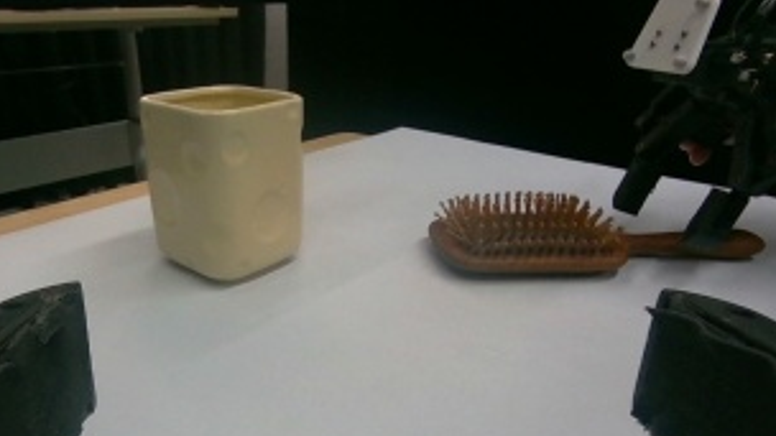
If paint floods the photo upward from the bottom, does the cup stay clear of it longer than the hairbrush?
Answer: Yes
Should a planner that only sees the right half of the picture be able to grasp the cup?
Answer: No
To fix the centring error on the handle, should the camera be rotated left or right?
Answer: Right
Which way should a wrist camera swing, right or left, to re-center its view from the hairbrush to the cup?
Answer: Left
If this photo were printed mirror-reversed across a two-page spread, which page would the handle be on, left or right?
Answer: Left
